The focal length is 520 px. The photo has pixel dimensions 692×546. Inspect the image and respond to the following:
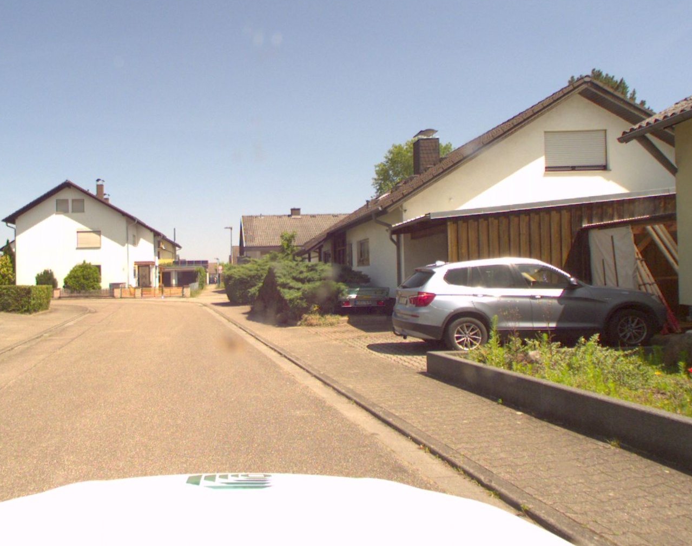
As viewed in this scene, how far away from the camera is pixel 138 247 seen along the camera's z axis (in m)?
44.9

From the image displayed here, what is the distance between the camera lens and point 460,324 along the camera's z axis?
395 inches

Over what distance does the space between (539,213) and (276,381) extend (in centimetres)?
873

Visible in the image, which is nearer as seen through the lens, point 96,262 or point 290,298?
point 290,298

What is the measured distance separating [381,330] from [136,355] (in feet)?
21.8

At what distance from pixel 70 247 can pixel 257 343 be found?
33.6 m

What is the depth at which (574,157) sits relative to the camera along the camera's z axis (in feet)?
58.7

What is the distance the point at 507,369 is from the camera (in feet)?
22.5

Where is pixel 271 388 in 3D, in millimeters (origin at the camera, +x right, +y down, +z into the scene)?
(-1073, 1577, 7158)

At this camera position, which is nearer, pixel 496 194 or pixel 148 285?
pixel 496 194

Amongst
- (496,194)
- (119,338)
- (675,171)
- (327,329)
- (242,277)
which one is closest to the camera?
(675,171)

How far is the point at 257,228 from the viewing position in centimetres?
4670

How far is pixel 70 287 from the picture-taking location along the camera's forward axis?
119 ft

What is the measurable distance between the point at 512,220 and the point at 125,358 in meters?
9.52

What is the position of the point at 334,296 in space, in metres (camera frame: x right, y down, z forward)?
(-0.54, 0.72, 16.30)

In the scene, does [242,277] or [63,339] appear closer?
[63,339]

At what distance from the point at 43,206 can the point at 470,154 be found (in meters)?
35.5

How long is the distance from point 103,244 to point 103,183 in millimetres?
6685

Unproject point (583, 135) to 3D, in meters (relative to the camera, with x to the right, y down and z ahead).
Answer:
(6.76, -4.07, 17.96)

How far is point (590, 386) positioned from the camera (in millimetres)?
6335

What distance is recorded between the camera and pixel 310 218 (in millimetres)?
49550

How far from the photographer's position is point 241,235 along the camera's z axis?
172 feet

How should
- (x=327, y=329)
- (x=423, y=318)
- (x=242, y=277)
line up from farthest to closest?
(x=242, y=277)
(x=327, y=329)
(x=423, y=318)
